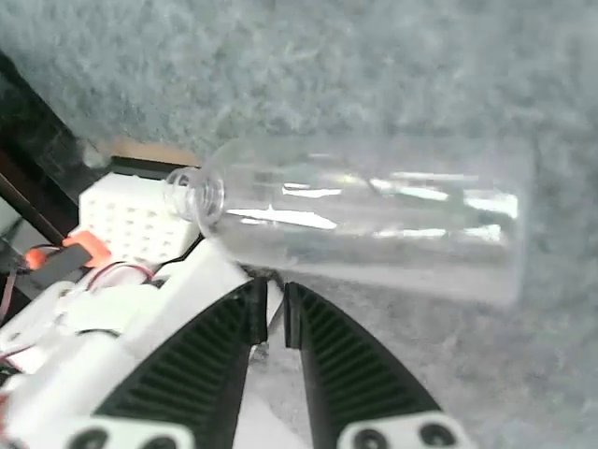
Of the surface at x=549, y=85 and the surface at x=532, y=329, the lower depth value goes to the surface at x=549, y=85.
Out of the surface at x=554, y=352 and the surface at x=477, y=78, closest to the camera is the surface at x=477, y=78.
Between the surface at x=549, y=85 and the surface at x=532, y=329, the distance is 9 cm.
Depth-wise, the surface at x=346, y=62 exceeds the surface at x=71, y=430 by 6 cm.
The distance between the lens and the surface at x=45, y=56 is 17 cm.
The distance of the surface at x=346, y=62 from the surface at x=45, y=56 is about 13 cm.
